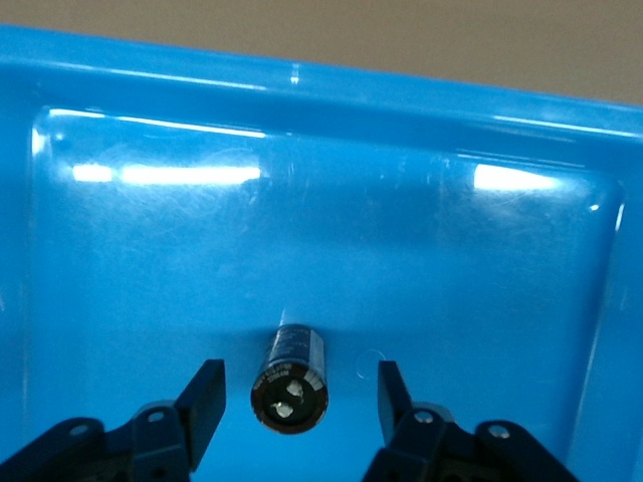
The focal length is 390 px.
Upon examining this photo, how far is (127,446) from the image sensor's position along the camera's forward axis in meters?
0.11

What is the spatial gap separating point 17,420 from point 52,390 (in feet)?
0.07

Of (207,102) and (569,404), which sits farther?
(569,404)

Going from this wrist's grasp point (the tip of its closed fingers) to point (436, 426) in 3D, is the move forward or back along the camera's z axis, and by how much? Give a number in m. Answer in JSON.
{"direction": "back", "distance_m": 0.055}

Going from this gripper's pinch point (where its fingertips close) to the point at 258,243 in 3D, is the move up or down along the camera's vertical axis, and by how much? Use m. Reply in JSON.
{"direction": "up", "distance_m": 0.063}

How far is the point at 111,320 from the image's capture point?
0.625 feet

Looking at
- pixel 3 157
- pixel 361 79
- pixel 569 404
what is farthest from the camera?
pixel 569 404

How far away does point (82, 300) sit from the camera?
0.618 ft

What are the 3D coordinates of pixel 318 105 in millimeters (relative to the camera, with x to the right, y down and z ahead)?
(-2, -56, 156)

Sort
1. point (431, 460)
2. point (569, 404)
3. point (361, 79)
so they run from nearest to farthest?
1. point (431, 460)
2. point (361, 79)
3. point (569, 404)

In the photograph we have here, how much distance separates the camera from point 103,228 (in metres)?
0.18

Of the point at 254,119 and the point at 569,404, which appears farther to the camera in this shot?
the point at 569,404

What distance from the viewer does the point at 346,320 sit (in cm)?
19.5

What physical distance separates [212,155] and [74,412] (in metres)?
0.15

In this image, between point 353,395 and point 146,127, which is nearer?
point 146,127

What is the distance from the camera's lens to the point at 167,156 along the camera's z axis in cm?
18.1

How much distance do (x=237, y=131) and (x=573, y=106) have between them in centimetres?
14.1

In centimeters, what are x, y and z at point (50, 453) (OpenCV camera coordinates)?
(-6.8, 5.1, 9.5)

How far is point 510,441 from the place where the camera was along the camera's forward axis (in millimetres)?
100

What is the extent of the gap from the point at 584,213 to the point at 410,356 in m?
0.11

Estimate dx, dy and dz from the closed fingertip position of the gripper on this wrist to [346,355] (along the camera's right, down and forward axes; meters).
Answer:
(0.021, -0.006, 0.033)

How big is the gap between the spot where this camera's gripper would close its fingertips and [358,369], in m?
0.04

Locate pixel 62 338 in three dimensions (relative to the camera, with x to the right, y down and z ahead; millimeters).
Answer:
(-129, 46, 191)

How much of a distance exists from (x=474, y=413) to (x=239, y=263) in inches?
5.72

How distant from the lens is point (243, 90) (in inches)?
5.92

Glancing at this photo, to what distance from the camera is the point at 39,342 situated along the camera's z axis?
190mm

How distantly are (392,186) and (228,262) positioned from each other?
0.09 m
